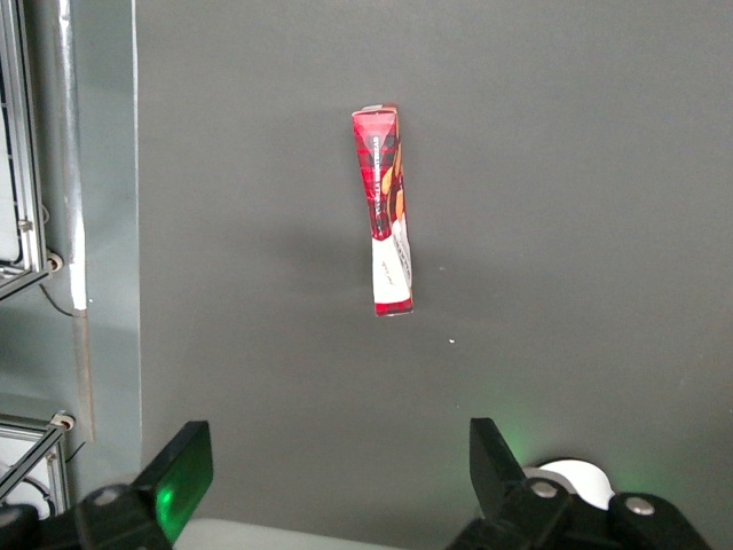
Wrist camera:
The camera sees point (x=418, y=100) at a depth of 499 mm.
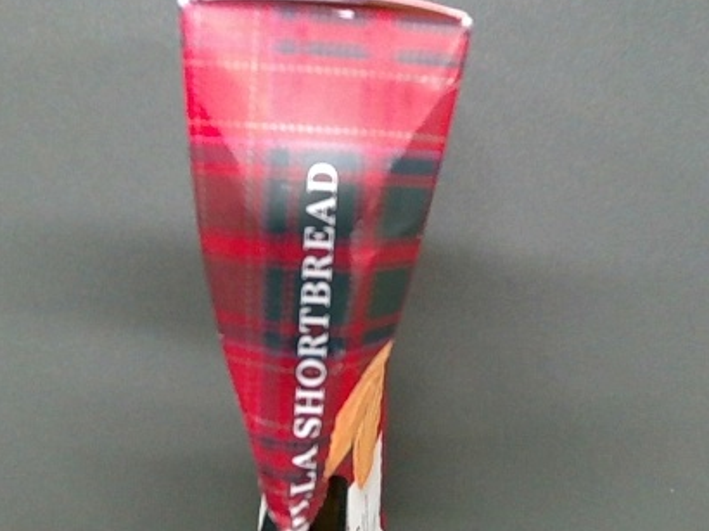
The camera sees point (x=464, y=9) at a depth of 199 mm.
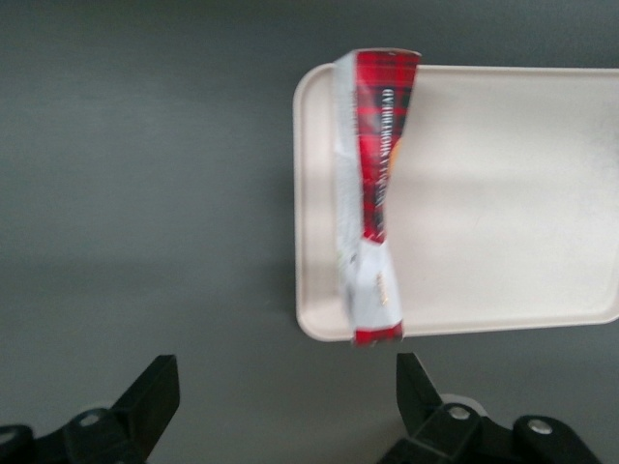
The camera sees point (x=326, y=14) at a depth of 316 mm.
